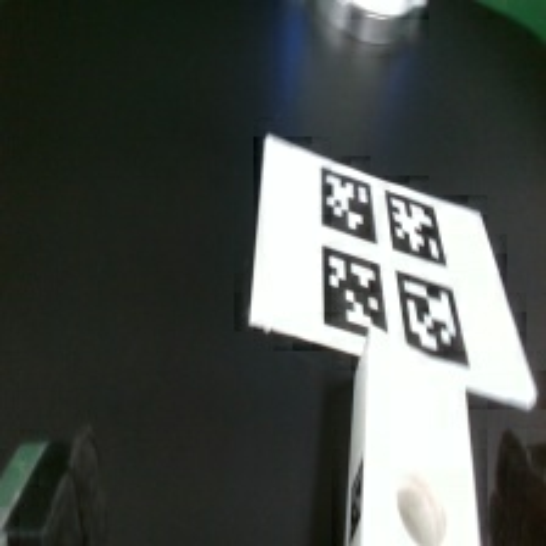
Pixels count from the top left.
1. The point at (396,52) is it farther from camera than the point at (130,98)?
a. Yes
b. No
a
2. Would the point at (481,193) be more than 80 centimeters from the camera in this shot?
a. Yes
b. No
b
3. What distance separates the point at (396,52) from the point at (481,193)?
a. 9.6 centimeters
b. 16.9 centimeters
b
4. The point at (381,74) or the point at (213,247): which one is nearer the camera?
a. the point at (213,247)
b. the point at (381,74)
a
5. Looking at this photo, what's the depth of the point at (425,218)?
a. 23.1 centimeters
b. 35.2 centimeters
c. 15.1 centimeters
b
